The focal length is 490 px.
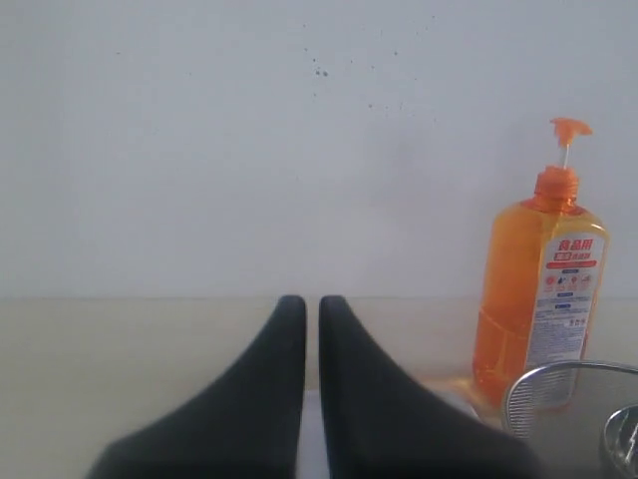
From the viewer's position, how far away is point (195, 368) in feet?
1.811

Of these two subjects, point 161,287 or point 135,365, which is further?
point 161,287

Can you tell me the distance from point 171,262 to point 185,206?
87mm

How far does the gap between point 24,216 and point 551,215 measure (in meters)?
0.641

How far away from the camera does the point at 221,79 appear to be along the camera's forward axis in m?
0.623

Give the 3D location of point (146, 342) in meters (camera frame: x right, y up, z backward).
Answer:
(-0.205, -0.152, -0.599)

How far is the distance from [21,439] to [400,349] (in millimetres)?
398

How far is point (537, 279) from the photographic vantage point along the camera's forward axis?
45.0 centimetres

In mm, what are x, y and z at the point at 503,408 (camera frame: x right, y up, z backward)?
(143, -145, -376)

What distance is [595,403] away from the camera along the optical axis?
0.435 metres

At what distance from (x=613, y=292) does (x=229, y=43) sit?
2.148 feet

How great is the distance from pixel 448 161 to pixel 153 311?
45.1 centimetres

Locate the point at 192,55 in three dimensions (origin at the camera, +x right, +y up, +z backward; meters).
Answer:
(-0.152, 0.201, -0.613)

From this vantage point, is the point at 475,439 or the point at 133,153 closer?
the point at 475,439

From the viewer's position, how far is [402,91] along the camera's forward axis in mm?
637

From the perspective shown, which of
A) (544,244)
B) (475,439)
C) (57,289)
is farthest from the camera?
(57,289)

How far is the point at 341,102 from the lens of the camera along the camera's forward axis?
63.7cm

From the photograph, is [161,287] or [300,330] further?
[161,287]

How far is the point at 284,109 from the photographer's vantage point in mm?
637

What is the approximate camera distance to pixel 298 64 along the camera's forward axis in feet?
2.039

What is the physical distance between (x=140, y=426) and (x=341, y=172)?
382mm

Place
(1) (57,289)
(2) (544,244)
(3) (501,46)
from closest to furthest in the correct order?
(2) (544,244)
(3) (501,46)
(1) (57,289)

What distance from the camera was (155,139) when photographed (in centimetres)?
64.1
